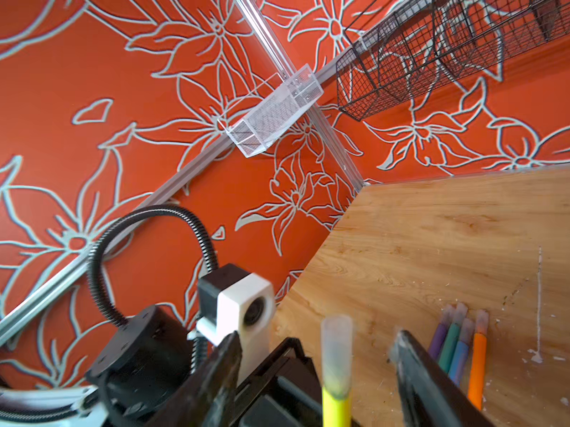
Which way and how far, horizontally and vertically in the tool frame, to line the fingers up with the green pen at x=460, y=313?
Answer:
right 23.3 centimeters and down 23.1 centimeters
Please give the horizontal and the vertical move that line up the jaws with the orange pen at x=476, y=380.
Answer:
right 21.1 centimeters and down 24.4 centimeters
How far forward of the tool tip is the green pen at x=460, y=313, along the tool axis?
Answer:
20.8 centimeters
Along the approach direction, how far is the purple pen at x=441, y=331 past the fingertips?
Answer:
19.2 centimeters
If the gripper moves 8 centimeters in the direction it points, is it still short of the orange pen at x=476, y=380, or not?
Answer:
yes
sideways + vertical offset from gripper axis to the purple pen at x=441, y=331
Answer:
right 19.9 centimeters and down 25.0 centimeters
